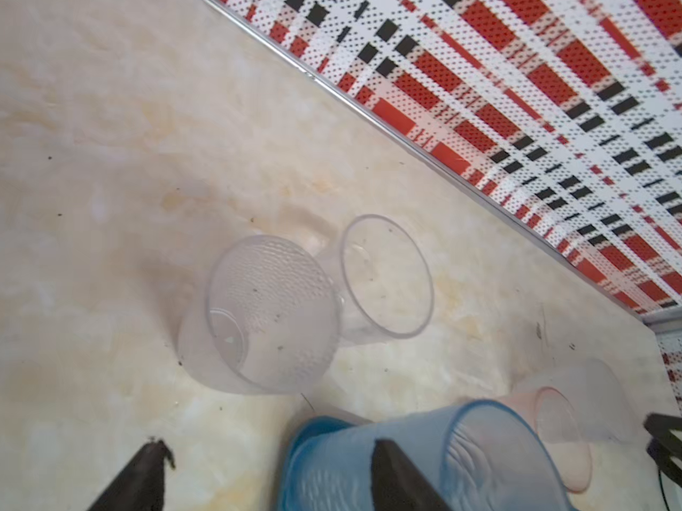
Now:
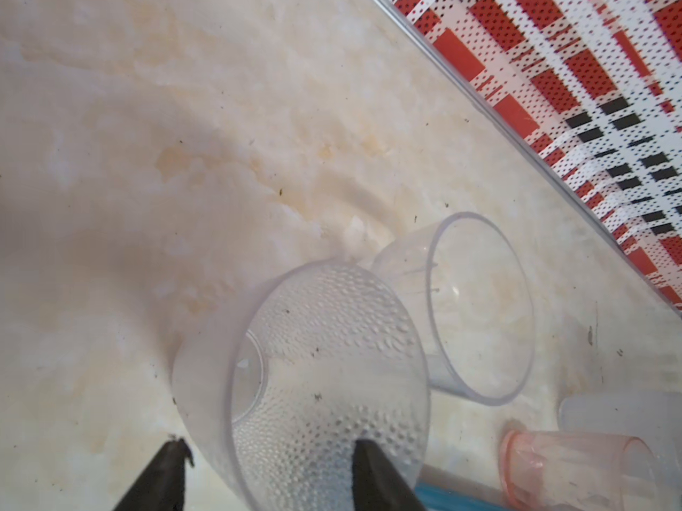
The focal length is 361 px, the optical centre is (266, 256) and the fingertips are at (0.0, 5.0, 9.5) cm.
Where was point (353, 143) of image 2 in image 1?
[306, 184]
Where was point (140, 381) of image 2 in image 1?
[155, 348]
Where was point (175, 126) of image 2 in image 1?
[173, 179]
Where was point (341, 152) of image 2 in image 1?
[298, 191]
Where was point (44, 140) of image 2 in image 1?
[88, 192]
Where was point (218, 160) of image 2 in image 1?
[205, 200]
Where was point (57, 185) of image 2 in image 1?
[97, 219]
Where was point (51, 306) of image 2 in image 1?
[94, 296]
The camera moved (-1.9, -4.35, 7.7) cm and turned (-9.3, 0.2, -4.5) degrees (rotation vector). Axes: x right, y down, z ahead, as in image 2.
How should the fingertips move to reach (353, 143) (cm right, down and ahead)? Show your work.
In image 1: (306, 184)
Lens distortion: small
With the camera's turn undone = (306, 184) rotated by (9.3, -0.2, 4.5) degrees = (315, 124)
Shift in x = 315 − 353 = -38 px
Pixels from centre = 315 − 266 = 49 px
Depth = (focal length × move right − pixels from centre × move ahead) ÷ shift = (361 × (-1.9) − 49 × 7.7) ÷ (-38) = (-685.9 − 377.3) ÷ (-38) = -1063.2 ÷ (-38) = 28.0 cm
Right of the camera ≈ 6.7 cm
Down from the camera ≈ -8.2 cm
Offset = (right, down, depth) − fingertips = (6.7, -8.2, 28.0) − (0.0, 5.0, 9.5) = (6.7, -13.2, 18.5) cm
Is that point where the fingertips would close? no
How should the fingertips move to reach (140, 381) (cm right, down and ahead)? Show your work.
In image 1: (155, 348)
Lens distortion: small
With the camera's turn undone = (155, 348) rotated by (9.3, -0.2, 4.5) degrees = (152, 279)
Shift in y = 279 − 381 = -102 px
Pixels from centre = 279 − 256 = 23 px
Depth = (focal length × move down − pixels from centre × move ahead) ÷ shift = (361 × (-4.35) − 23 × 7.7) ÷ (-102) = (-1570.35 − 177.1) ÷ (-102) = -1747.45 ÷ (-102) = 17.1 cm
Right of the camera ≈ -6.0 cm
Down from the camera ≈ 5.6 cm
Offset = (right, down, depth) − fingertips = (-6.0, 5.6, 17.1) − (0.0, 5.0, 9.5) = (-6.0, 0.6, 7.6) cm
Is that point where the fingertips would close? no
